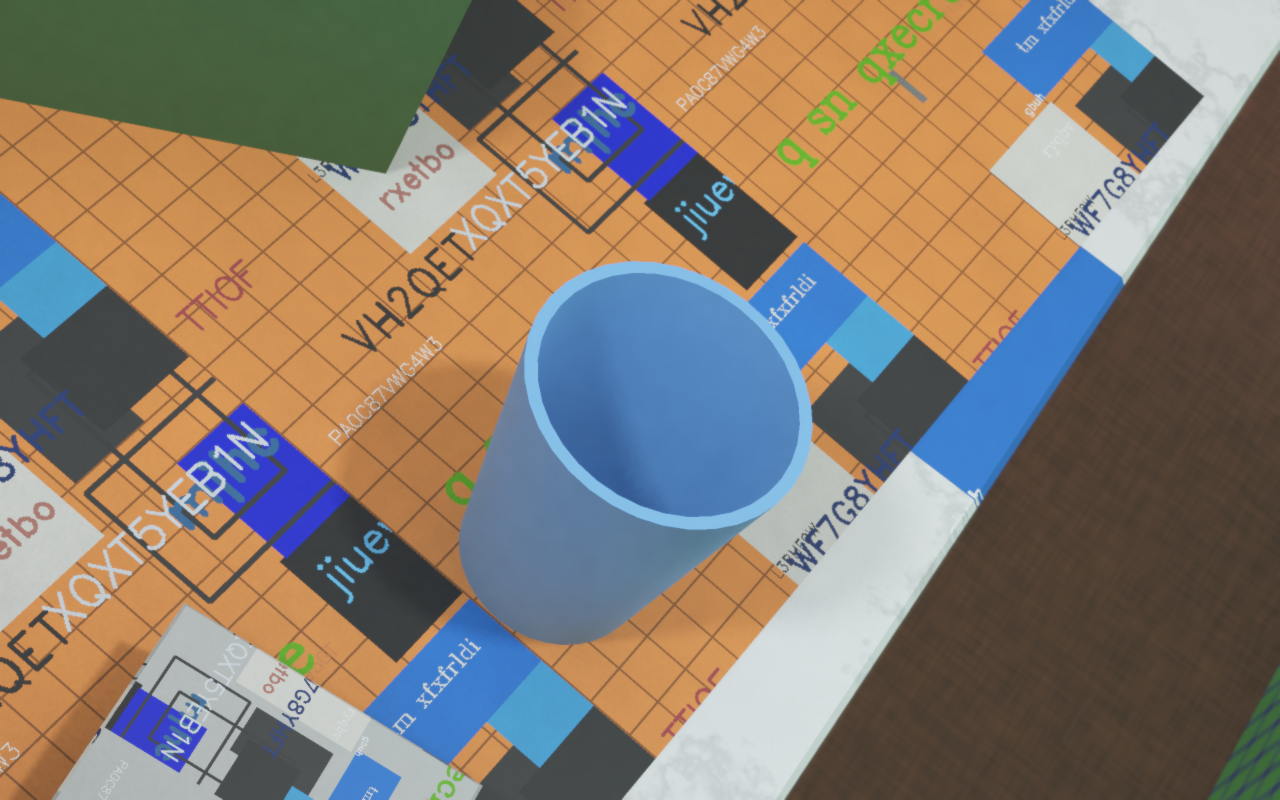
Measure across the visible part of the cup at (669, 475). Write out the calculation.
Physical size ≈ 6.2 cm
Edge pixels: (500, 415), (767, 510)
Size in pixels = √((767 - 500)² + (510 - 415)²) = 283 px
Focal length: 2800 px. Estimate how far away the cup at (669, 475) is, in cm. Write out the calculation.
Depth = focal length × physical size / size in pixels = 2800 × 6.2 / 283 = 61.3 cm
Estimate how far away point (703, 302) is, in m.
0.628
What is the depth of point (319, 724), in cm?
59.5
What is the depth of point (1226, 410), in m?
1.996
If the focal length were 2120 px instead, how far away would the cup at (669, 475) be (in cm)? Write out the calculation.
Depth = focal length × physical size / size in pixels = 2120 × 6.2 / 283 = 46.4 cm
